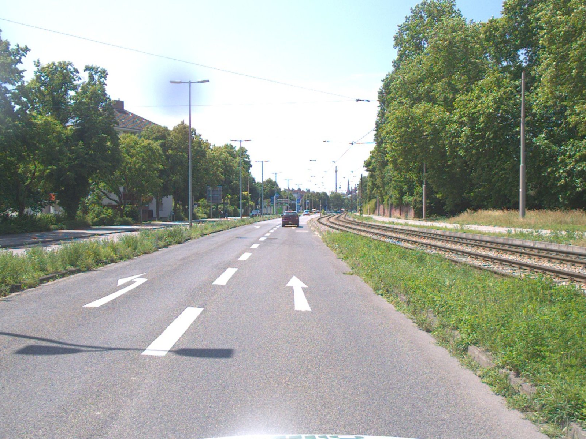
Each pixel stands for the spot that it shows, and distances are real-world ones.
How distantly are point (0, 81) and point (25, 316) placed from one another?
3559 cm

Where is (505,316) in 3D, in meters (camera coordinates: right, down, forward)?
(2.30, 1.01, 6.43)

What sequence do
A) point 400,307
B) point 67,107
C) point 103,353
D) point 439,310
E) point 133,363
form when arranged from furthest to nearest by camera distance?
point 67,107, point 400,307, point 439,310, point 103,353, point 133,363

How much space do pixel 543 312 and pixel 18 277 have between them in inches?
367

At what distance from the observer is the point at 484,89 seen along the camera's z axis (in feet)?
178

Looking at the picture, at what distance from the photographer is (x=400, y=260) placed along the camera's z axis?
14355 mm

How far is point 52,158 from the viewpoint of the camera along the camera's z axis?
4062 centimetres

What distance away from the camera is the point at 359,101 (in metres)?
25.2

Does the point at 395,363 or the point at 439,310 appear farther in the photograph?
the point at 439,310

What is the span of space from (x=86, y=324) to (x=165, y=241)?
16.1 m

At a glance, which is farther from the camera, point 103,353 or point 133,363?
point 103,353

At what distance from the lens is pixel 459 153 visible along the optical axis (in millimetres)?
54592

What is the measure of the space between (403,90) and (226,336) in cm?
5821

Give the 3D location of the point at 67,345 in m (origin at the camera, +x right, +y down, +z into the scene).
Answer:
(-2.61, 1.39, 6.83)

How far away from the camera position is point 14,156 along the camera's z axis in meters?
37.9

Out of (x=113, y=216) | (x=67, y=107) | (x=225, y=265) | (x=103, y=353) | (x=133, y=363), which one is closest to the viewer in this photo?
(x=133, y=363)

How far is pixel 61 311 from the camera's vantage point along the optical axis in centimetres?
874

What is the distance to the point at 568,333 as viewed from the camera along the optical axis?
5181 mm

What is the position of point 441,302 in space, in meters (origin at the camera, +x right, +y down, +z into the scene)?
(2.04, 1.08, 8.12)

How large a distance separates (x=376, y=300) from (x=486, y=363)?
436cm

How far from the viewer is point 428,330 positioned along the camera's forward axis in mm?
7947

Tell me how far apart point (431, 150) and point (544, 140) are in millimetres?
10423

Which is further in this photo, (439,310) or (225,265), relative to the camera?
(225,265)
